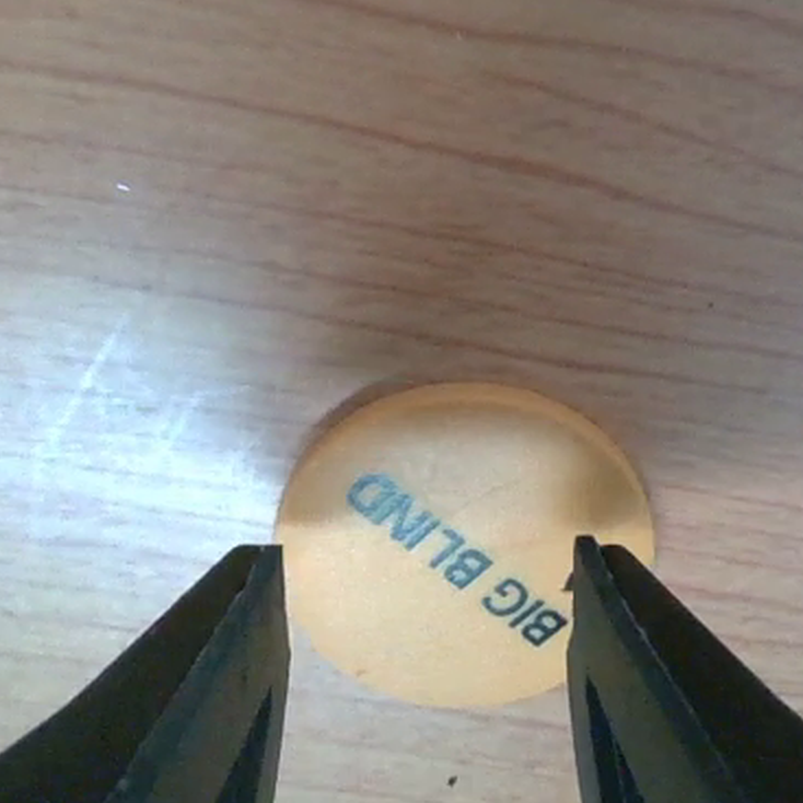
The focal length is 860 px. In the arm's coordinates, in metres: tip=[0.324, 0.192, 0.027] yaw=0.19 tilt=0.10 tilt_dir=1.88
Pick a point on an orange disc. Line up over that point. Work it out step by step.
Orange disc: at (438, 508)
Spot straight below the gripper: (427, 532)
Offset right in the image ≈ 0.002 m
Offset up in the image ≈ 0.004 m
Image right, in the arm's axes = (cos(yaw), sin(yaw)) = (cos(0.19), sin(0.19)) = (0.982, 0.189)
Image up, in the arm's axes = (-sin(yaw), cos(yaw)) = (-0.189, 0.982)
Move = offset right × image right + offset up × image up = 0.002 × (0.982, 0.189) + 0.004 × (-0.189, 0.982) = (0.001, 0.004) m
New position = tip + move = (0.324, 0.192) + (0.001, 0.004) = (0.325, 0.196) m
Length of the move = √(0.001² + 0.004²) = 0.004 m
Lined up before moving (within 0.02 m)? 0.004 < 0.02, so yes
